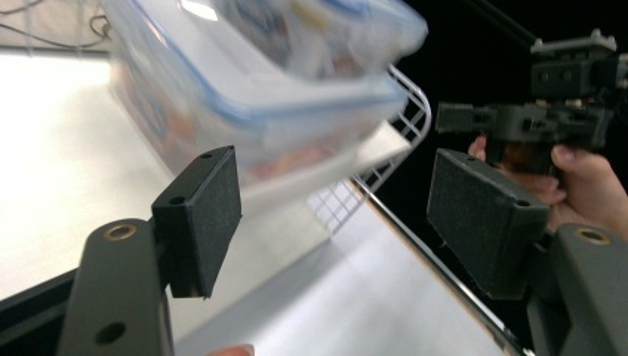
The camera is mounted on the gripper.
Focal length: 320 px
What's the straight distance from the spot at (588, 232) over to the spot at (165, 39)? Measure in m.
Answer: 0.165 metres
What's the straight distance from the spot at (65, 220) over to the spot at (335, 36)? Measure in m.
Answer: 0.321 metres
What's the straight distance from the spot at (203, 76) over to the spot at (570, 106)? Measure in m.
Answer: 0.289 metres
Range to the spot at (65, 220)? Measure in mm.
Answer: 315 millimetres
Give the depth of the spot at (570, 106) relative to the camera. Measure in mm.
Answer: 263 millimetres
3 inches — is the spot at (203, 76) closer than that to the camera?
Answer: no
